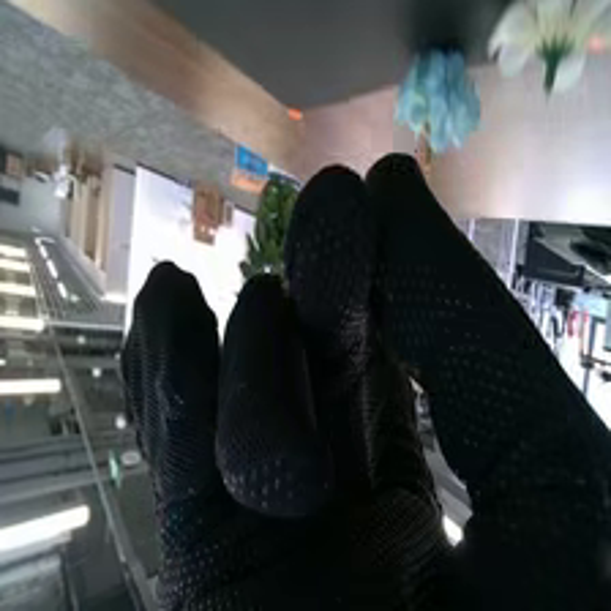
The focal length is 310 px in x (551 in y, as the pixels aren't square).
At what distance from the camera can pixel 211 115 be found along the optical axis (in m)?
0.333

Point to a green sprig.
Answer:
[271,222]

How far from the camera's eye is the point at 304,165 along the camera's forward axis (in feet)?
1.279
